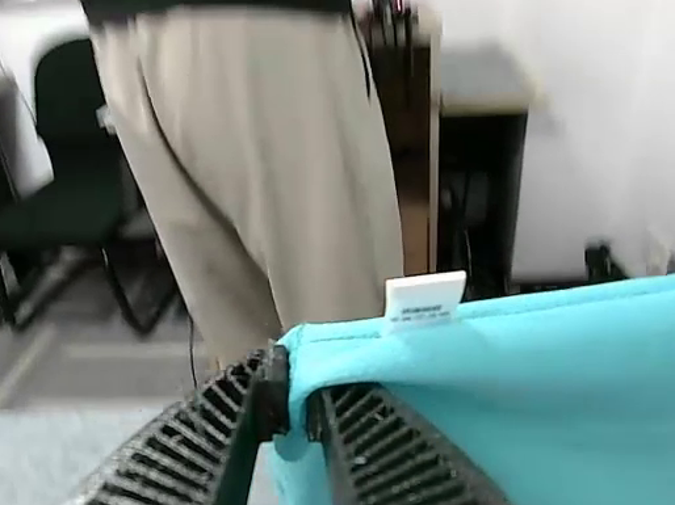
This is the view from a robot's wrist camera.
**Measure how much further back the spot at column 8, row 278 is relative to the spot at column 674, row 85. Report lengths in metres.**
Roughly 0.87m

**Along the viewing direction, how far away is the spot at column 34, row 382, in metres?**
Roughly 1.64m

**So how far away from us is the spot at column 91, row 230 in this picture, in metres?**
Roughly 1.56m

